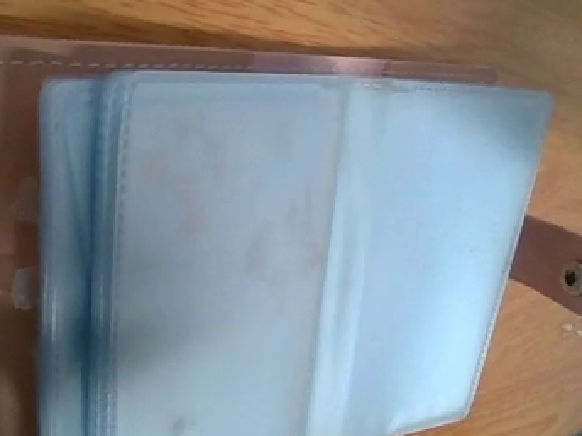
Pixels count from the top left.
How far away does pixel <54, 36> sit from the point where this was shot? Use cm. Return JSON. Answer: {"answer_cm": 9.3}
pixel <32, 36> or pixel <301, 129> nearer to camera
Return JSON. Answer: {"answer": "pixel <32, 36>"}
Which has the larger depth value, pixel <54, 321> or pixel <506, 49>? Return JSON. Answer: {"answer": "pixel <506, 49>"}
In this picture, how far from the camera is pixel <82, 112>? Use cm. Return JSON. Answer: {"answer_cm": 8.7}
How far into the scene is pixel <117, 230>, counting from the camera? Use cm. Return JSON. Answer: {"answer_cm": 9.4}
